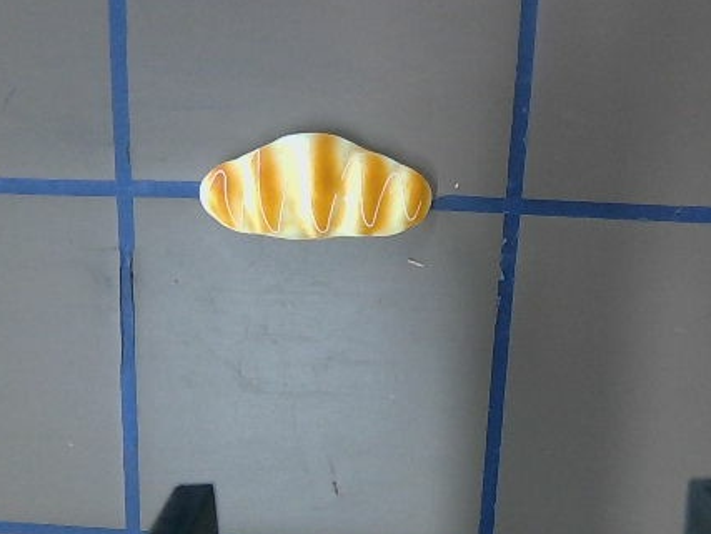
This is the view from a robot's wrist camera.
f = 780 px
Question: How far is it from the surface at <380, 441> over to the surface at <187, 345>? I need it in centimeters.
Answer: roughly 14.2 centimeters

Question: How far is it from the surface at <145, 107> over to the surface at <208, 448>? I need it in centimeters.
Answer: roughly 22.4 centimeters

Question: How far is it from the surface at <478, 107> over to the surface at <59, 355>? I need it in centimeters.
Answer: roughly 31.3 centimeters

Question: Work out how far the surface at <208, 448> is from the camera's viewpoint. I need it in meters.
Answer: The camera is 0.522 meters from the surface at <208, 448>.

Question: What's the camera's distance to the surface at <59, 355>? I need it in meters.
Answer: I'd say 0.519 meters.

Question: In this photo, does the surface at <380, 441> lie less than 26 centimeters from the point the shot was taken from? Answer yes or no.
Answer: no

